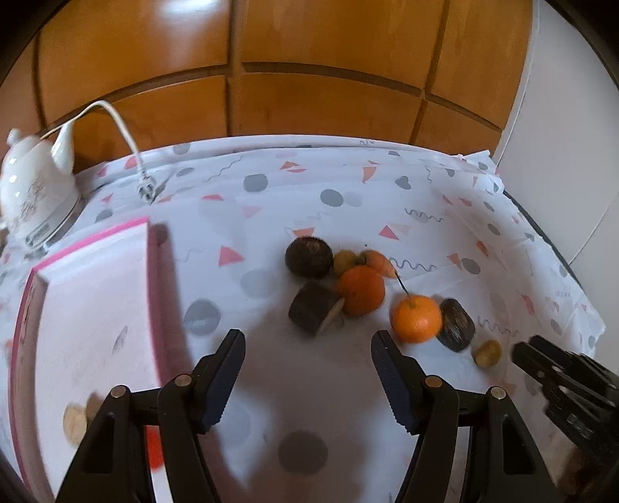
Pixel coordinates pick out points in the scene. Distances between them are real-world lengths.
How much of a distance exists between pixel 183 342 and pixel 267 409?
78 millimetres

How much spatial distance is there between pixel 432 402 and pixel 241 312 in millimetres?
149

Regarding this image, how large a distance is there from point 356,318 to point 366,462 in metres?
0.11

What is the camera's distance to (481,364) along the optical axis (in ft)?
0.53

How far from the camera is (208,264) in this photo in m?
0.20

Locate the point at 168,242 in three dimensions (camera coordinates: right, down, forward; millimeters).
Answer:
(-142, -27, 213)

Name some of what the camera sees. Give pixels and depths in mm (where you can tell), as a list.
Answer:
- pink tray [96, 310]
- dark cut fruit [315, 312]: 159 mm

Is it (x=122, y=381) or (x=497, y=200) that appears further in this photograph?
(x=497, y=200)

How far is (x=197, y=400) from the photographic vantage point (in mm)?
66

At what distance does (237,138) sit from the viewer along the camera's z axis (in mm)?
346

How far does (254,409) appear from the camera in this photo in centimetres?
13.2

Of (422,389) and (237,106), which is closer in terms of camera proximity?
(422,389)

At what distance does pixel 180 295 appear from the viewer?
0.584 feet

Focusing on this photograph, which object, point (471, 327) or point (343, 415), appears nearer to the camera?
point (343, 415)

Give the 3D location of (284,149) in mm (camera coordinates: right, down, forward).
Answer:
(-39, -204, 368)

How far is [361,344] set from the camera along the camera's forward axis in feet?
0.57

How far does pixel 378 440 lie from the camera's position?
4.94 inches

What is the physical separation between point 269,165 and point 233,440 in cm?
34.4
